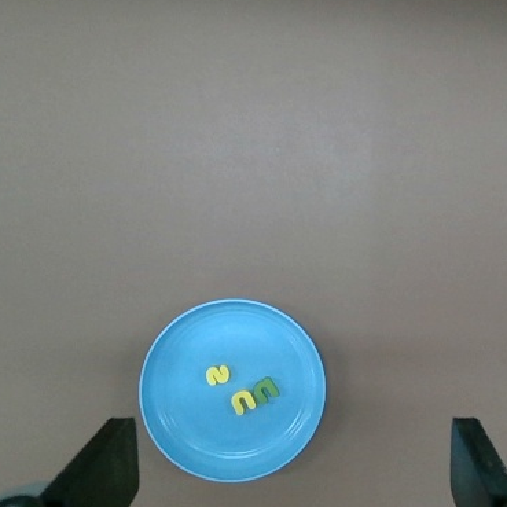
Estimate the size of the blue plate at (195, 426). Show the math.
True size ≈ 19.9 cm
Edges: (139, 390), (324, 390)
Size in pixels = 324 - 139 = 185 px
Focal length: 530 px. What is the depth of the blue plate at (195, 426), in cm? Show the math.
Depth = focal length * true size / size in pixels = 530 * 19.9 / 185 = 57.0 cm
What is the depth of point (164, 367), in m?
0.58
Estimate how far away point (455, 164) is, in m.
0.62
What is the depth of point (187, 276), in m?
0.59
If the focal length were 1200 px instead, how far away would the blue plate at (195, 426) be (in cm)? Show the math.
Depth = focal length * true size / size in pixels = 1200 * 19.9 / 185 = 129.1 cm
